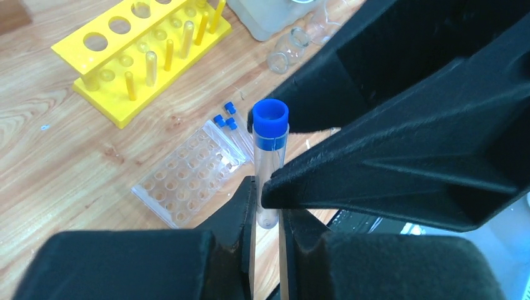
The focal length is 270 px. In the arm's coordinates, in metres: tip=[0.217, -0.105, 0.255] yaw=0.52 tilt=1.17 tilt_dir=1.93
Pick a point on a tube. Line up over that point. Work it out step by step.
Tube: pixel (269, 109)
Spot straight below the gripper: (268, 186)
Offset right in the picture ≈ -0.020 m
Offset up in the picture ≈ 0.019 m
Picture right, in the arm's axes = (cos(yaw), sin(yaw)) = (cos(0.52), sin(0.52)) = (0.868, 0.497)
Picture up, in the arm's axes = (-sin(yaw), cos(yaw)) = (-0.497, 0.868)
Move = offset right * picture right + offset up * picture up = -0.020 * (0.868, 0.497) + 0.019 * (-0.497, 0.868) = (-0.027, 0.007) m
Target = tip + move = (0.217, -0.105) + (-0.027, 0.007) = (0.190, -0.098) m
Distance to move = sqrt((-0.027)^2 + 0.007^2) = 0.028 m
Lined up before the move (within 0.02 m)? 0.028 >= 0.02, so no
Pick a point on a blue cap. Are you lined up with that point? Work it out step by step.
Blue cap: pixel (229, 106)
Spot straight below the gripper: (268, 186)
Offset right in the picture ≈ 0.020 m, after correcting for the viewing angle (in raw pixels, the point is left of the landing spot)
Offset up in the picture ≈ 0.152 m
Picture right, in the arm's axes = (cos(yaw), sin(yaw)) = (cos(0.52), sin(0.52)) = (0.868, 0.497)
Picture up, in the arm's axes = (-sin(yaw), cos(yaw)) = (-0.497, 0.868)
Move = offset right * picture right + offset up * picture up = 0.020 * (0.868, 0.497) + 0.152 * (-0.497, 0.868) = (-0.058, 0.142) m
Target = tip + move = (0.217, -0.105) + (-0.058, 0.142) = (0.159, 0.037) m
Distance to move = sqrt((-0.058)^2 + 0.142^2) = 0.153 m
Lined up (within 0.02 m)? 0.153 >= 0.02, so no
